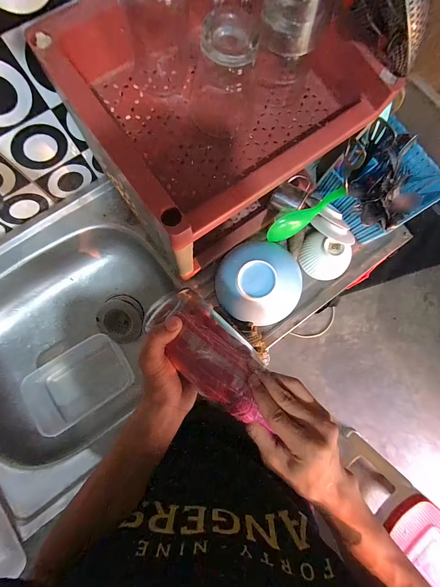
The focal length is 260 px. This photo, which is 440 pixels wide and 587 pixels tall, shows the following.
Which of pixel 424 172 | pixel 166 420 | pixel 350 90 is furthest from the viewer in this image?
pixel 424 172

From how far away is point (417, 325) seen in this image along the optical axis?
1340 mm

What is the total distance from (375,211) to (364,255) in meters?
0.13

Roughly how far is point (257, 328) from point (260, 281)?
126mm

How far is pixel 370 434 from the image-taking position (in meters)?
1.33

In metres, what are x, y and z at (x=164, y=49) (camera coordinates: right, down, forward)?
(-0.078, -0.341, 0.369)

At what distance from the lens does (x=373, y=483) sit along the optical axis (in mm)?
1261

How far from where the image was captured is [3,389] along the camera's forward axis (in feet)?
1.94

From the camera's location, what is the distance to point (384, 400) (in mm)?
1361

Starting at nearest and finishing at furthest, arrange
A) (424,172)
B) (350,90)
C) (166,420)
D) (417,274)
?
(166,420) → (350,90) → (424,172) → (417,274)

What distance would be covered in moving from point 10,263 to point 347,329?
1.36 m

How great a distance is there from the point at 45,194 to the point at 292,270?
0.50 m

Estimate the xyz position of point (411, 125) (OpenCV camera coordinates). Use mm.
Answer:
(323, -283, 446)

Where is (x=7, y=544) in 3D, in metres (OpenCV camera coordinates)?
(-0.370, 0.436, 0.460)

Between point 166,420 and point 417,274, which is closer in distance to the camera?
point 166,420

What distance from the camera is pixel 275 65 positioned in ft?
1.26

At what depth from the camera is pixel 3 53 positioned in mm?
305

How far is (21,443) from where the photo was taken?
1.914 ft

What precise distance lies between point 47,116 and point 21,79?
0.06 meters

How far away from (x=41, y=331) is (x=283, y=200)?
0.62 meters

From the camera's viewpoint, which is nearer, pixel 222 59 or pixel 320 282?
pixel 222 59

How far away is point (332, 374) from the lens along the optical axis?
134.5 centimetres
